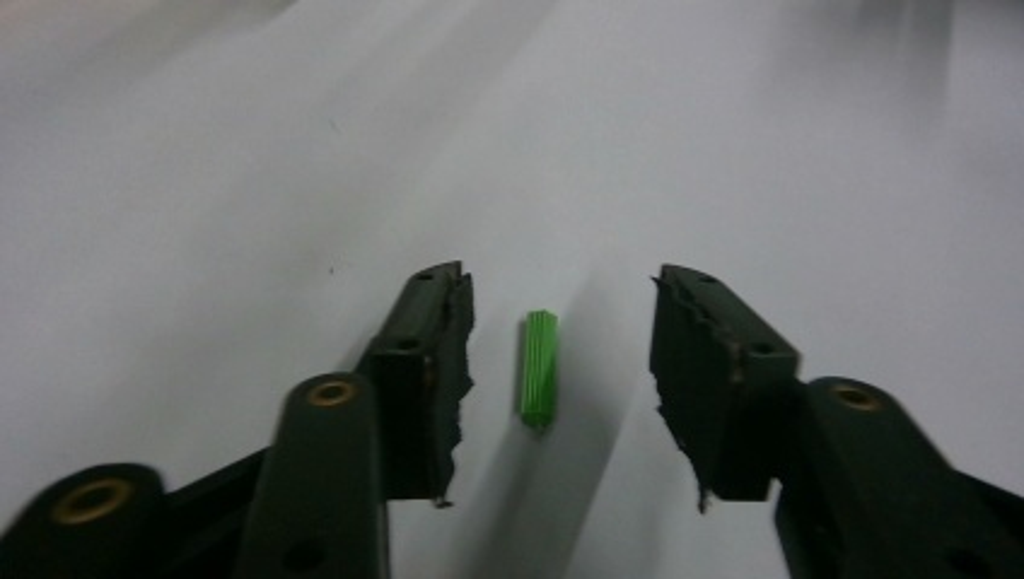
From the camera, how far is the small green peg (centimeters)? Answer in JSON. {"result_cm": 11.5}
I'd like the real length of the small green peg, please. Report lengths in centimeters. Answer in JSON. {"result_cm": 2.7}
